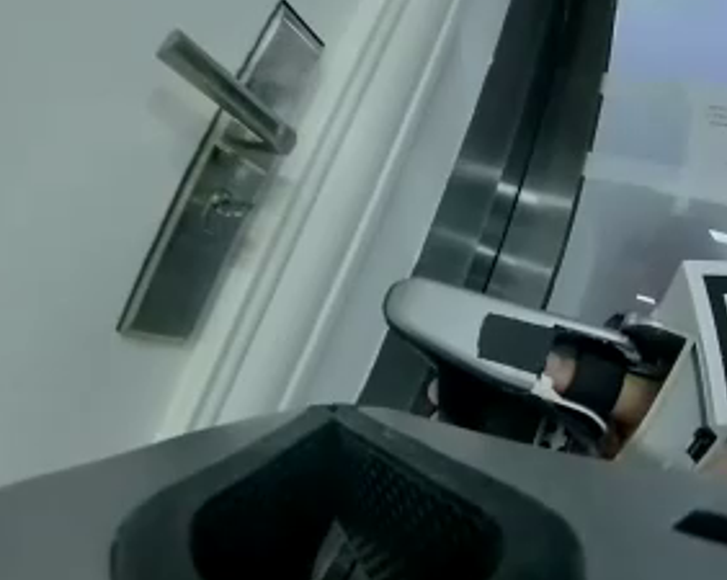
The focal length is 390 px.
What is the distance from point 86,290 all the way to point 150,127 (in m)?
0.137

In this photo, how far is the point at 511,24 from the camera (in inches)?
24.78

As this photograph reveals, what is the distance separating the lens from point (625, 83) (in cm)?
62.2

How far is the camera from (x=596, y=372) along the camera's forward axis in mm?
144

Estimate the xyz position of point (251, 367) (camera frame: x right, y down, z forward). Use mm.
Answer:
(-109, 78, 375)

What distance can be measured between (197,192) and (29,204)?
0.130 meters

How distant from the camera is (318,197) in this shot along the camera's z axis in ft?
1.231

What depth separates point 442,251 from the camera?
2.006ft

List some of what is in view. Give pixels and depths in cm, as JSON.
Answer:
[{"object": "lever", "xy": [220, 91], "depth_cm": 22.7}]

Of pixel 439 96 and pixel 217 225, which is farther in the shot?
pixel 439 96

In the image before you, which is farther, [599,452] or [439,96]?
[439,96]

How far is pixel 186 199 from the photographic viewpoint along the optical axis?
290mm

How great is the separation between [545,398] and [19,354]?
333 mm

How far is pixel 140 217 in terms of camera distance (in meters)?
0.274

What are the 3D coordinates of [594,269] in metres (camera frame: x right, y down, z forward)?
(0.380, -0.024, 0.602)

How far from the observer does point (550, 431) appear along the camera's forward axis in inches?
6.18

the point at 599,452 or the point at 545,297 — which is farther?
the point at 545,297

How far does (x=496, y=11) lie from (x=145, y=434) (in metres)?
0.831
